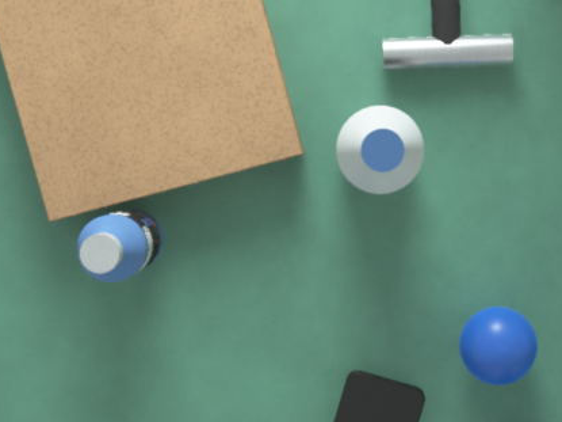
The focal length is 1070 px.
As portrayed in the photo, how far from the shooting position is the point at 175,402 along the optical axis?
3.139 ft

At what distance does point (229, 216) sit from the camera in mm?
944

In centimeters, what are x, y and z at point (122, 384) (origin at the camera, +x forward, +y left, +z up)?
(95.9, 14.0, -15.4)

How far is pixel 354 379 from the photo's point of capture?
937mm

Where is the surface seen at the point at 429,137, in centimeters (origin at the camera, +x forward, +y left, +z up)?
(92.8, -13.0, 6.4)

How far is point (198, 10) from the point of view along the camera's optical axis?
35.10 inches

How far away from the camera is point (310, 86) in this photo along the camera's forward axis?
3.059ft

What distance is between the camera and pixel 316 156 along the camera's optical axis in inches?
36.84

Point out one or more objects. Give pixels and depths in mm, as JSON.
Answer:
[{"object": "bottle", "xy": [119, 244], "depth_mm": 834}, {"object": "box", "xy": [136, 46], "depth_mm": 897}]

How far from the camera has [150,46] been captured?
896 millimetres

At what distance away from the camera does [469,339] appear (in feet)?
2.90
